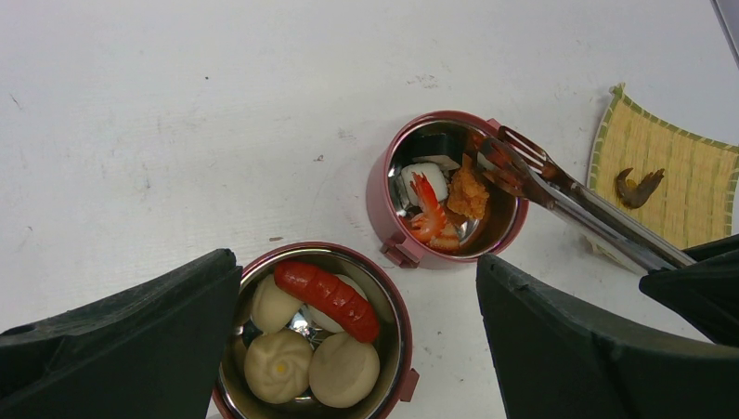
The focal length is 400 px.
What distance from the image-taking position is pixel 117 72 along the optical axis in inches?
14.95

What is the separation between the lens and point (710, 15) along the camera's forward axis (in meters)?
0.61

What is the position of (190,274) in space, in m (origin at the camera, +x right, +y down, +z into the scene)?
(-0.050, 0.018, 0.112)

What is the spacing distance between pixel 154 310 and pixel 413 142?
327 mm

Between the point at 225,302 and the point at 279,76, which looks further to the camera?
the point at 279,76

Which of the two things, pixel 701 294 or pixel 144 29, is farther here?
pixel 144 29

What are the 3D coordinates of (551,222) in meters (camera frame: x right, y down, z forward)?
(0.208, 0.015, 0.458)

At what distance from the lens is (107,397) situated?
7.6cm

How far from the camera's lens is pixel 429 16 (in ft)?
1.58

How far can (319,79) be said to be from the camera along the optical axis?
1.408 ft

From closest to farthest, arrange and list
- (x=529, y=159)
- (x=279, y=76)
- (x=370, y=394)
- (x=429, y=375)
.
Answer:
(x=370, y=394) < (x=529, y=159) < (x=429, y=375) < (x=279, y=76)

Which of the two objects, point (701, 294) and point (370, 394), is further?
point (370, 394)

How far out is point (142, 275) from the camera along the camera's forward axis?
1.137ft

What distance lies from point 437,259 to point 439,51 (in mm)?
259

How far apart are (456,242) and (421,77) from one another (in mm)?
195

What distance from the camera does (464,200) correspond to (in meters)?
0.40

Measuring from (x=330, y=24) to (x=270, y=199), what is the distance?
0.694 ft

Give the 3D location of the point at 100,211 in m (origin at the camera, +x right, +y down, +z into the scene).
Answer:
(-0.236, 0.002, 0.350)

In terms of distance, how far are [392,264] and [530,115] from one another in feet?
0.84

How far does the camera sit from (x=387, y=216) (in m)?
0.36

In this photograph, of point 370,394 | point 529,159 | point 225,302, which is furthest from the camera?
point 529,159

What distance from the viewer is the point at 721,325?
0.794 ft

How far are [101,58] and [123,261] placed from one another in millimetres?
197
